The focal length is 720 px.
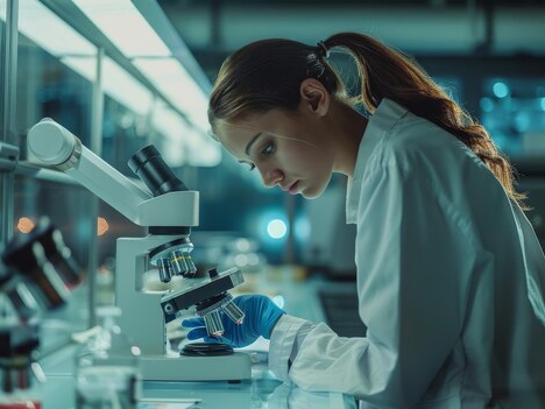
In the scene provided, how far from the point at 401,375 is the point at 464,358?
11cm

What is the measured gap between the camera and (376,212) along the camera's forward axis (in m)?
1.10

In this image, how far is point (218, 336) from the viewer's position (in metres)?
1.40

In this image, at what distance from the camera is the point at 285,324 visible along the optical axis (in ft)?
4.42

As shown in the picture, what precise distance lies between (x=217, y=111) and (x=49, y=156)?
320 millimetres

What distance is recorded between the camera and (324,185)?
56.7 inches

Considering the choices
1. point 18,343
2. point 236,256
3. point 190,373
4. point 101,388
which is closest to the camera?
point 18,343

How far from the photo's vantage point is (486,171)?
113cm

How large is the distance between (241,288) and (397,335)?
1871 millimetres

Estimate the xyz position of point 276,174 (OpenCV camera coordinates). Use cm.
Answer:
(1, -6, 139)

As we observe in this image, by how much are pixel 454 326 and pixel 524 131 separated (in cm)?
386

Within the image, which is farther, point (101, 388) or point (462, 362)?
point (462, 362)

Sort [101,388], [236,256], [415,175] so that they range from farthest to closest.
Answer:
1. [236,256]
2. [415,175]
3. [101,388]

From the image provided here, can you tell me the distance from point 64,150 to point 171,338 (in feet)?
2.17

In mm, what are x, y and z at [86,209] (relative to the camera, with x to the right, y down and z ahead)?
(-595, 15, 2327)

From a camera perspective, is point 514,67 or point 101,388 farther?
point 514,67

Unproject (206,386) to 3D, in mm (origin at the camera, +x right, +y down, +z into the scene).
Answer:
(-117, 324, 1290)

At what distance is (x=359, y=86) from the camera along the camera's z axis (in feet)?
5.13

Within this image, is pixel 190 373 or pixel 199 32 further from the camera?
pixel 199 32

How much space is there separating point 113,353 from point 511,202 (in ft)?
2.55

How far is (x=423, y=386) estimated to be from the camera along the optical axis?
1.06 m

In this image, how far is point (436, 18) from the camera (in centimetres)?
444

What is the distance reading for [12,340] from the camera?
25.4 inches
